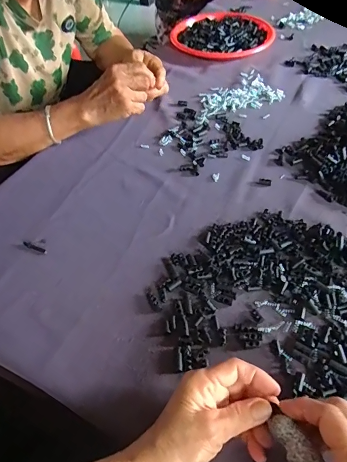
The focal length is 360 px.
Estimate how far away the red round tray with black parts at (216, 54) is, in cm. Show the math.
Endpoints: (169, 35), (275, 35)
Physical span: about 24.9 cm
Span in pixels = 275 - 169 = 106 px
Depth = focal length * physical span / span in pixels = 360 * 24.9 / 106 = 84.6 cm
